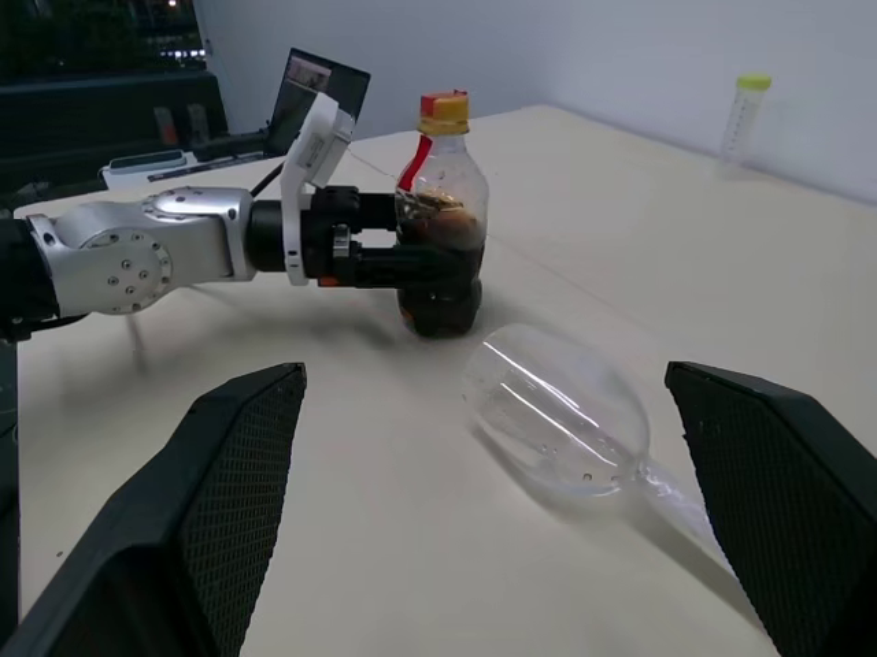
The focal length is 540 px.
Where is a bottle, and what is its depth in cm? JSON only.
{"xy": [443, 185], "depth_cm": 34.1}
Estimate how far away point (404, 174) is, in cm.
35.1
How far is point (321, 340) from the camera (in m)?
0.385
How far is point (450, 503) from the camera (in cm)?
27.7
